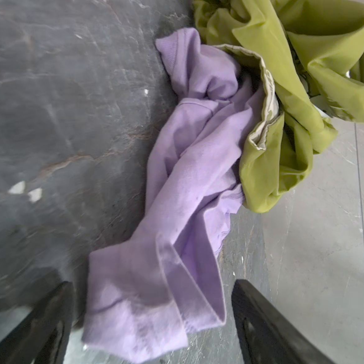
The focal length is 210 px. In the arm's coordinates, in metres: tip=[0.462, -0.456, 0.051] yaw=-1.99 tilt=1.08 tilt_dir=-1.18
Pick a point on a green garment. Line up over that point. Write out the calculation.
Green garment: at (308, 64)
Spot straight below the gripper: (152, 297)
Gap right in the picture ≈ 0.165 m
Gap up in the picture ≈ 0.184 m
Picture right, in the arm's axes = (cos(yaw), sin(yaw)) = (cos(-1.99), sin(-1.99)) = (-0.407, -0.913)
Picture up, in the arm's axes = (-sin(yaw), cos(yaw)) = (0.913, -0.407)
Move = gap right × picture right + gap up × picture up = 0.165 × (-0.407, -0.913) + 0.184 × (0.913, -0.407) = (0.101, -0.226) m
New position = tip + move = (0.462, -0.456) + (0.101, -0.226) = (0.563, -0.682) m
Distance to move = √(0.101² + (-0.226)²) = 0.248 m
Lined up before moving (within 0.02 m)? 0.248 ≥ 0.02, so no
